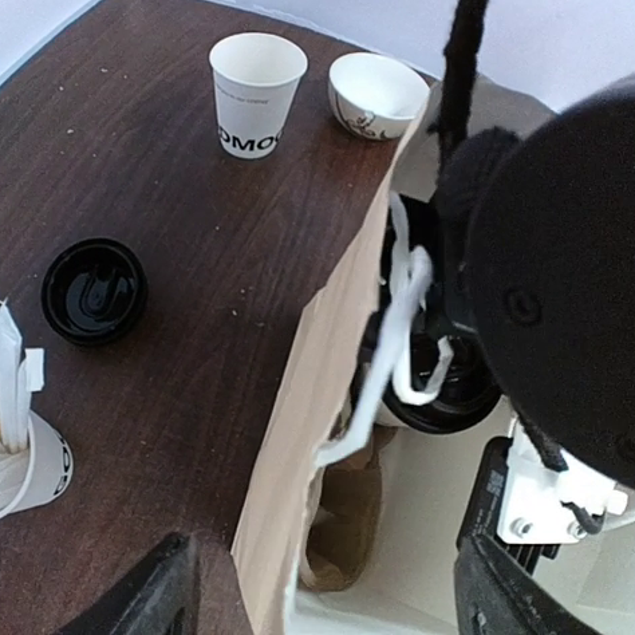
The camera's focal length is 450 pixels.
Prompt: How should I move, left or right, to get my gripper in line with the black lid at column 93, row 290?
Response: left

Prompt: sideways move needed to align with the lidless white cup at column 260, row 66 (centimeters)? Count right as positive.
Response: -7

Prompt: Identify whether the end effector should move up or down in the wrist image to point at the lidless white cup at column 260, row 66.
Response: up

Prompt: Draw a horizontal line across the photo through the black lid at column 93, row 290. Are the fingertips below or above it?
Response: below

